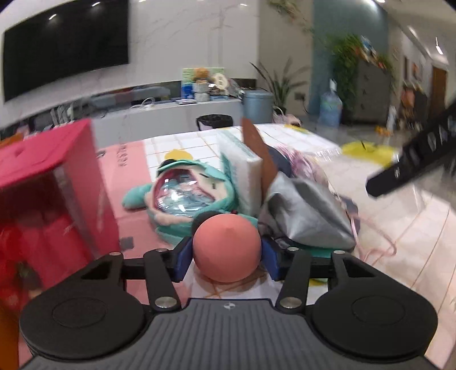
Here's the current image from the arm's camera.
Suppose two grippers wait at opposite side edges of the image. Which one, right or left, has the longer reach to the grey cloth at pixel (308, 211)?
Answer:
left
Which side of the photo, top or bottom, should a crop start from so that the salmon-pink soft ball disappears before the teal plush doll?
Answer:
bottom
